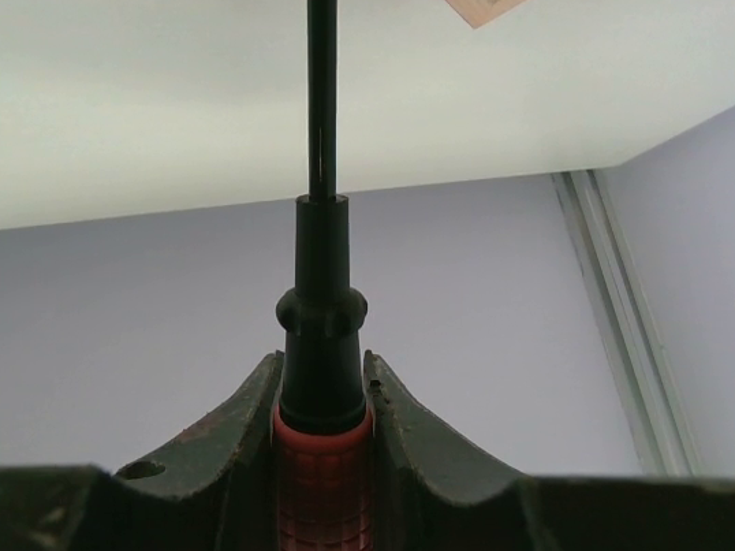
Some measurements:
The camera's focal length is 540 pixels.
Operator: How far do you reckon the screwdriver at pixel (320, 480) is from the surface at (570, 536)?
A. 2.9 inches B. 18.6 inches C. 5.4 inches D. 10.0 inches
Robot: A.
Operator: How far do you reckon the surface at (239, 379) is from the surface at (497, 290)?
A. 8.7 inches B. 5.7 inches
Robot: A.
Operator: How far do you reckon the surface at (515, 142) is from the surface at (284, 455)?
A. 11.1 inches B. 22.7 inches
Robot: A.
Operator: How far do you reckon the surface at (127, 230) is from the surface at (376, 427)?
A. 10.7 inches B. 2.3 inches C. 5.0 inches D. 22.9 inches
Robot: A.
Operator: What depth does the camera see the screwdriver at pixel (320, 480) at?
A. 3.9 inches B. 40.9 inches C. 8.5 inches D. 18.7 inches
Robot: A.
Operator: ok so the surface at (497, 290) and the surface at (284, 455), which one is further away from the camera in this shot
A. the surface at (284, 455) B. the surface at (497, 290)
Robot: B.
